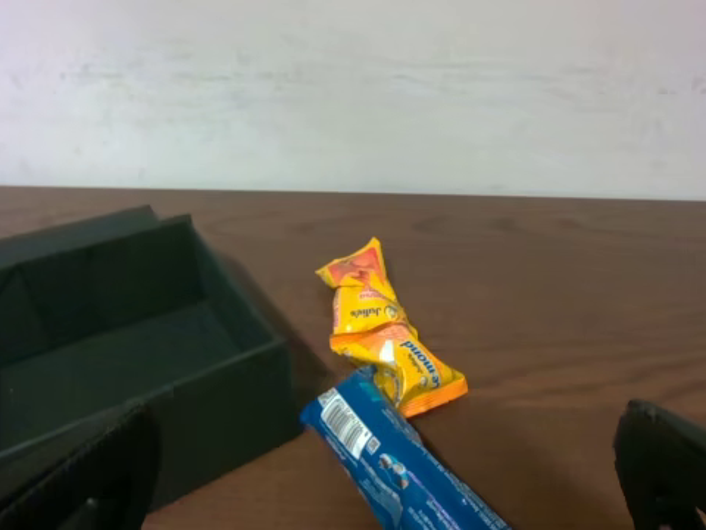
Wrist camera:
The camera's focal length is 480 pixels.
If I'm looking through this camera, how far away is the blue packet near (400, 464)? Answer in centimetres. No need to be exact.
23

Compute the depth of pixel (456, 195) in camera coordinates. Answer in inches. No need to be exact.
24

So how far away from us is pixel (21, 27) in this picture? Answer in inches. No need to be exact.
23

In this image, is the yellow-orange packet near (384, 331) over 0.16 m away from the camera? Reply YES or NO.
YES

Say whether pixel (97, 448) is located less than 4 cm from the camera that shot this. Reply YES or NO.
NO

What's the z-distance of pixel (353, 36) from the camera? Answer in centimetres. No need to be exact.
54

